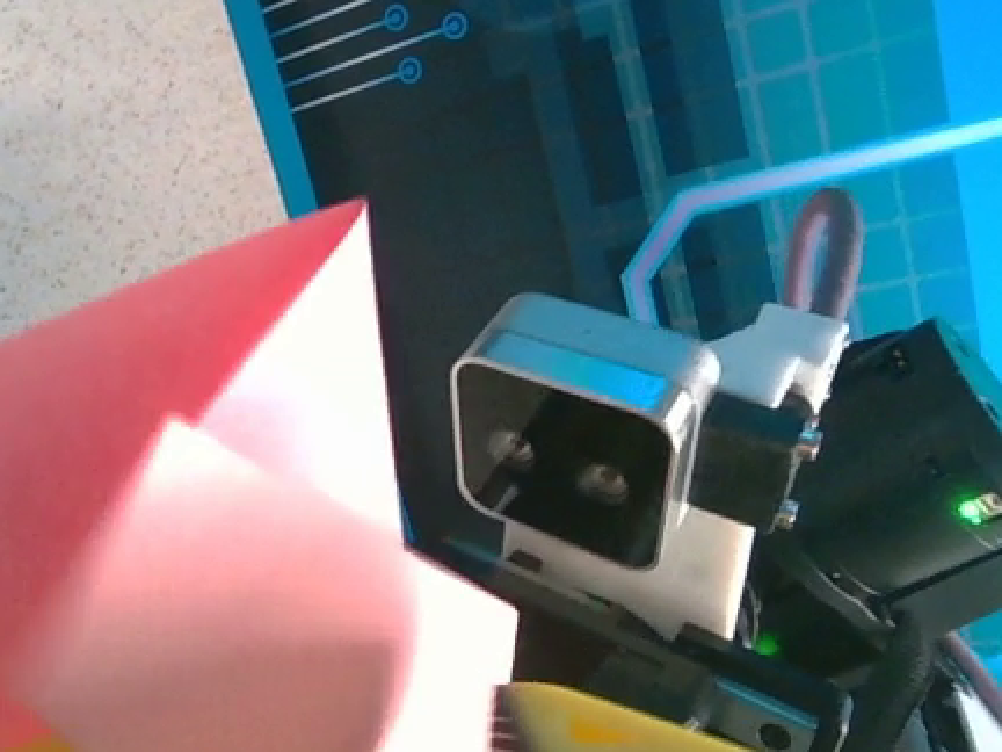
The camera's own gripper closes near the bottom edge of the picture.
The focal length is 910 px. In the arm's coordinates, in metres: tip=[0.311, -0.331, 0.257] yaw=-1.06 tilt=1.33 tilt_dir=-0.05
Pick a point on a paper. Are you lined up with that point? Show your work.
Paper: at (228, 604)
Where the gripper would land if it went straight down: left of the image
Error right in the image ≈ -0.027 m (measured parallel to the ground, though from here the point appears right of the landing spot)
Error up in the image ≈ 0.006 m
Image right, in the arm's axes = (cos(yaw), sin(yaw)) = (cos(-1.06), sin(-1.06)) = (0.489, -0.872)
Image up, in the arm's axes = (-sin(yaw), cos(yaw)) = (0.872, 0.489)
Move = error right × image right + error up × image up = -0.027 × (0.489, -0.872) + 0.006 × (0.872, 0.489) = (-0.008, 0.026) m
Target = tip + move = (0.311, -0.331) + (-0.008, 0.026) = (0.303, -0.305) m
Length of the move = √((-0.008)² + 0.026²) = 0.027 m
Lined up (within 0.02 m)? 0.027 ≥ 0.02, so no
